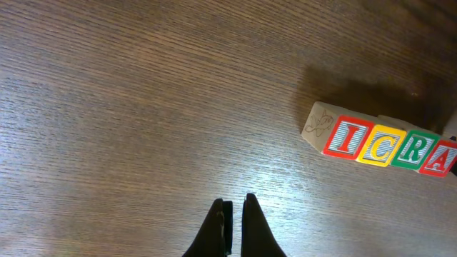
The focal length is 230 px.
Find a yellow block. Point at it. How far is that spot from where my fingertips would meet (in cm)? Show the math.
Where the fingertips would meet: pixel (226, 211), depth ≈ 9.5 cm
Yellow block: pixel (386, 138), depth ≈ 16.1 cm
Forward = object depth - fingertip depth = 16.1 - 9.5 = 6.6 cm
Right of the fingertips ≈ 11.2 cm
Down from the fingertips ≈ -2.7 cm
Total distance = √(forward² + right² + down²) = √(6.6² + 11.2² + (-2.7)²) = 13.3 cm
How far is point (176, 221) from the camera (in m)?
0.195
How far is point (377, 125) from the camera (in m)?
0.156
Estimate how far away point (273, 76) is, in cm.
16.0
